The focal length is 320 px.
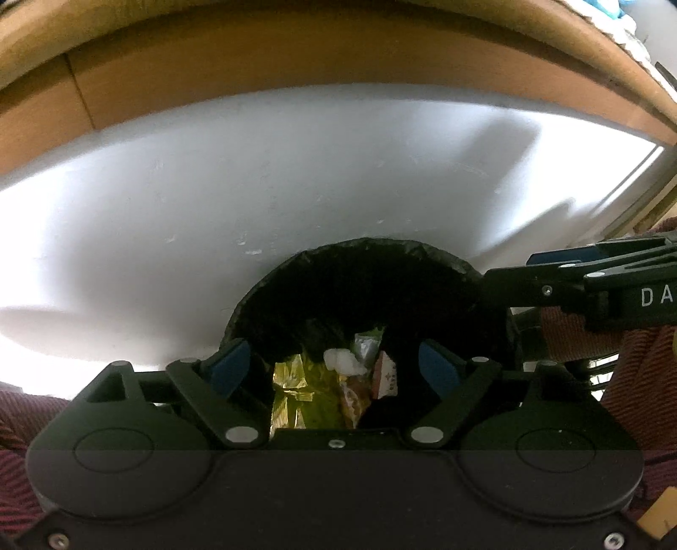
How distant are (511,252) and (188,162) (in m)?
0.489

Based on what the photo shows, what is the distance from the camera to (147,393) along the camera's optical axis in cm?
7.6

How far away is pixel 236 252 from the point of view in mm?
231

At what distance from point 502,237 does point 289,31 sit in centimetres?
40.0

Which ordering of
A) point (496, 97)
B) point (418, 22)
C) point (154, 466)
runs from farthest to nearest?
point (496, 97), point (418, 22), point (154, 466)

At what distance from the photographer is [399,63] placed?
0.352 ft

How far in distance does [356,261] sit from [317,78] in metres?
0.188

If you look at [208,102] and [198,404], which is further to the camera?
[208,102]

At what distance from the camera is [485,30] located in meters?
0.093

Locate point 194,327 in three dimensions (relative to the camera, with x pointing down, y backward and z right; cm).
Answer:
(6.6, -31.8, -15.5)

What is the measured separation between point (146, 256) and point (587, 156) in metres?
0.454

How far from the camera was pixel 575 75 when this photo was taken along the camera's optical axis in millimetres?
122

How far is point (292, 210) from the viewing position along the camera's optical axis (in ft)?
0.691

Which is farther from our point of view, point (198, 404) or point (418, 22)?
point (418, 22)

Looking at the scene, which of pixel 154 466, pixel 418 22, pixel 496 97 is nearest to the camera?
pixel 154 466

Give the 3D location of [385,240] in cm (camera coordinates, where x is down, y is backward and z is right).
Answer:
(-2.4, -28.5, 4.5)

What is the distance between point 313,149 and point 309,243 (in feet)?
0.328

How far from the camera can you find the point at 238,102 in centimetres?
12.4

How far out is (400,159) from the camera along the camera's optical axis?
0.648 feet

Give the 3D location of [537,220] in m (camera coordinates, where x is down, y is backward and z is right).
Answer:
(-0.067, -0.388, 0.291)

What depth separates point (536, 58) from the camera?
0.361 feet

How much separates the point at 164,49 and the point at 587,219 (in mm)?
715
